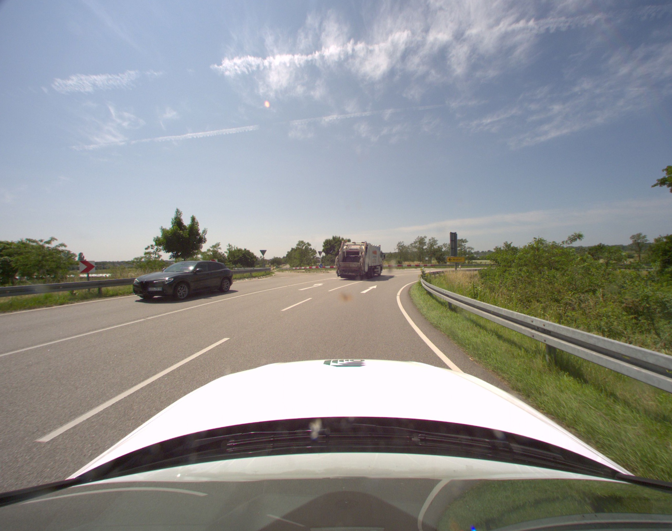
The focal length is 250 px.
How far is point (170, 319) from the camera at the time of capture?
275 inches

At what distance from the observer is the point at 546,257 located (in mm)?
11196

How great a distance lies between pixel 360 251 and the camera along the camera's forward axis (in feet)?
75.4

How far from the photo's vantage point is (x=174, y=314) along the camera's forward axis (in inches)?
300

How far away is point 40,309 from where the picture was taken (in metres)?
8.18

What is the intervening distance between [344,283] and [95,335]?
14.8 m

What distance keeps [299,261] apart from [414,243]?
113ft

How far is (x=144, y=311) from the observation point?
7976 millimetres

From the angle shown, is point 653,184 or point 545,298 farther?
point 653,184

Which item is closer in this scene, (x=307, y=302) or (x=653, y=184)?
(x=307, y=302)

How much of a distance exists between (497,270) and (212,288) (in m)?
15.4

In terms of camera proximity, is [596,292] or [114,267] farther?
[114,267]

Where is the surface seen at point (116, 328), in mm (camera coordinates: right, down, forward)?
(-5432, 1533, 6097)

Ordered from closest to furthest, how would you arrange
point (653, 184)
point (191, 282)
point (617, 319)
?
point (617, 319) < point (191, 282) < point (653, 184)

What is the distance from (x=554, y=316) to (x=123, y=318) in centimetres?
1181

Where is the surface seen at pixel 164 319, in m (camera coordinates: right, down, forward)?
(-4.99, 1.53, 7.11)

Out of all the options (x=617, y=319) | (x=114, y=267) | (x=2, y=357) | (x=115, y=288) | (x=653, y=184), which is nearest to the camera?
(x=2, y=357)

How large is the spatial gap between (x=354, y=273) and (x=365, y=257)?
204 cm

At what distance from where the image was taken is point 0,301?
9074 mm

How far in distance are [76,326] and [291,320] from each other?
526cm

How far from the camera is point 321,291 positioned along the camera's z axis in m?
13.9

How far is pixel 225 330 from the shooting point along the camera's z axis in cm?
585

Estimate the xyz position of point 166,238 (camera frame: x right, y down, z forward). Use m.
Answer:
(-17.29, -2.53, 24.88)
